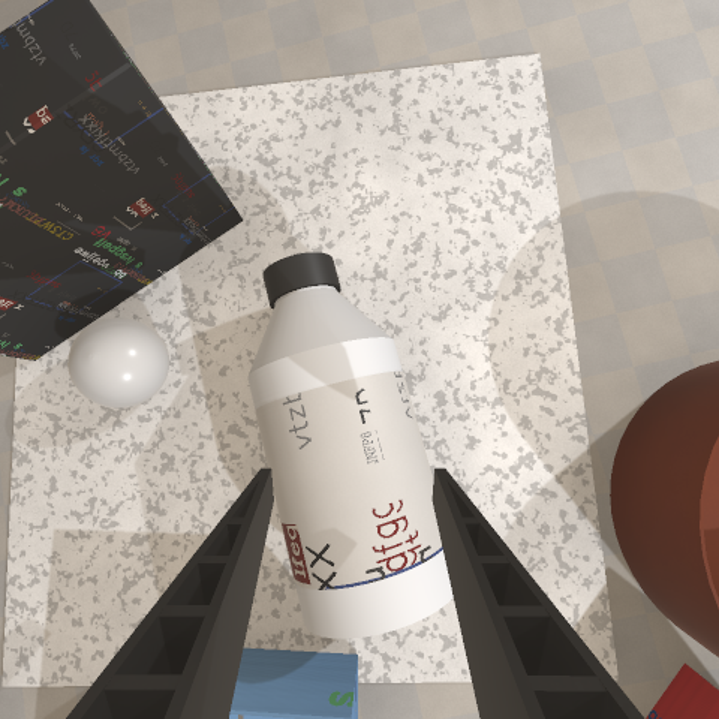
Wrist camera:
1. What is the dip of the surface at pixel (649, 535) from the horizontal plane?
90°.
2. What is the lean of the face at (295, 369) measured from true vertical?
78°.
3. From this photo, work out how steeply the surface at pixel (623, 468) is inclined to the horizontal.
89°.
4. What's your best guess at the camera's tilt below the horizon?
82°.
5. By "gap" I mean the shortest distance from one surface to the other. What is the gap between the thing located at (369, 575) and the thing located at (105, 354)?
1.7 inches.
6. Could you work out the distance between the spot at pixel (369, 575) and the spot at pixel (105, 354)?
5.1 inches.
